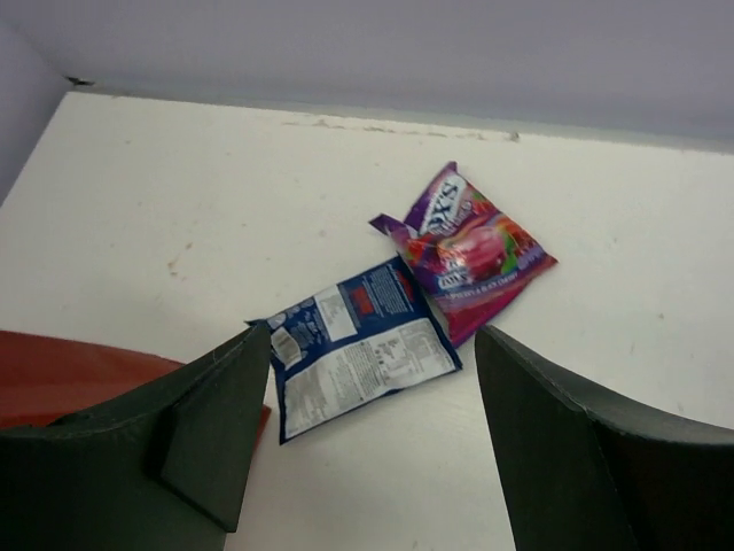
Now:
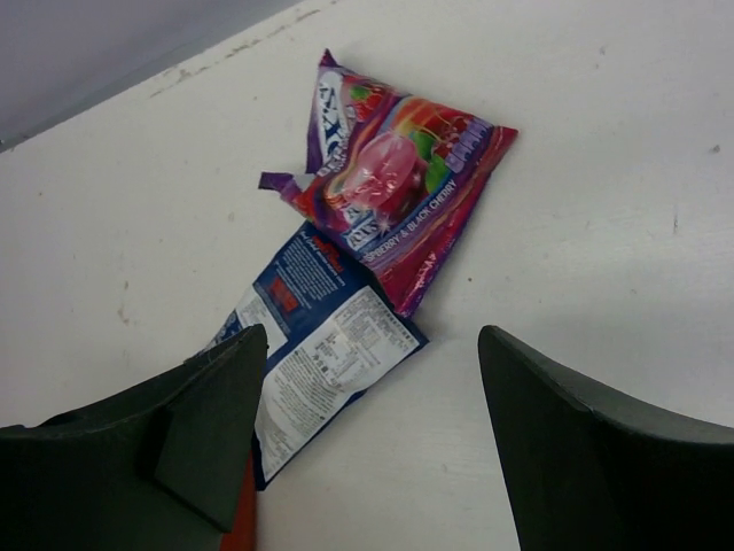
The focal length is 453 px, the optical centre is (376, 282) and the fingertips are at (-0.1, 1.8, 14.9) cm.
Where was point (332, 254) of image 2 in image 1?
[407, 287]
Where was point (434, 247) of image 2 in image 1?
[488, 308]
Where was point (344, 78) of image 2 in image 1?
[467, 184]
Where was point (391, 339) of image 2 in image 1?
[437, 358]
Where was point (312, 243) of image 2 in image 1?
[395, 275]
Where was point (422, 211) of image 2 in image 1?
[493, 282]
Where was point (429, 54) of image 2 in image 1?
[513, 195]
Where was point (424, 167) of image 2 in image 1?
[504, 257]
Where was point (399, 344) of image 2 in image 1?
[442, 364]
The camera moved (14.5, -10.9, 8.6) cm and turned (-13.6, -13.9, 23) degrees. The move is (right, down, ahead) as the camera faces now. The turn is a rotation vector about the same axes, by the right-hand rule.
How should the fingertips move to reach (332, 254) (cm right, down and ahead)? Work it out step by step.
In image 1: (407, 287)
Lens distortion: small
Corrected for the turn = (407, 287) rotated by (13.6, 13.9, -23) degrees = (499, 141)
Parallax in x = 499 − 332 = 167 px
Pixels from centre = 499 − 376 = 123 px
Depth = (focal length × move right − pixels from centre × move ahead) ÷ parallax = (453 × 14.5 − 123 × 8.6) ÷ 167 = (6568.5 − 1057.8) ÷ 167 = 5510.7 ÷ 167 = 33.0 cm
Right of the camera = (x − centre x) × depth ÷ focal length = (332 − 376) × 33.0 ÷ 453 = -3.2 cm
Down from the camera = (y − centre y) × depth ÷ focal length = (254 − 282) × 33.0 ÷ 453 = -2.0 cm
From the fingertips = (right, down, depth) − fingertips = (-3.2, -2.0, 33.0) − (-0.1, 1.8, 14.9) = (-3.1, -3.8, 18.1) cm
Between the fingers? no
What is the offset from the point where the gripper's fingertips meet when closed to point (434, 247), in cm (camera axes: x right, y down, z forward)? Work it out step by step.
In image 1: (488, 308)
Lens distortion: small
Corrected for the turn = (488, 308) rotated by (13.6, 13.9, -23) degrees = (596, 123)
Parallax in x = 596 − 434 = 162 px
Pixels from centre = 596 − 376 = 220 px
Depth = (focal length × move right − pixels from centre × move ahead) ÷ parallax = (453 × 14.5 − 220 × 8.6) ÷ 162 = (6568.5 − 1892) ÷ 162 = 4676.5 ÷ 162 = 28.9 cm
Right of the camera = (x − centre x) × depth ÷ focal length = (434 − 376) × 28.9 ÷ 453 = 3.7 cm
Down from the camera = (y − centre y) × depth ÷ focal length = (247 − 282) × 28.9 ÷ 453 = -2.2 cm
From the fingertips = (right, down, depth) − fingertips = (3.7, -2.2, 28.9) − (-0.1, 1.8, 14.9) = (3.8, -4.0, 14.0) cm
Between the fingers? no
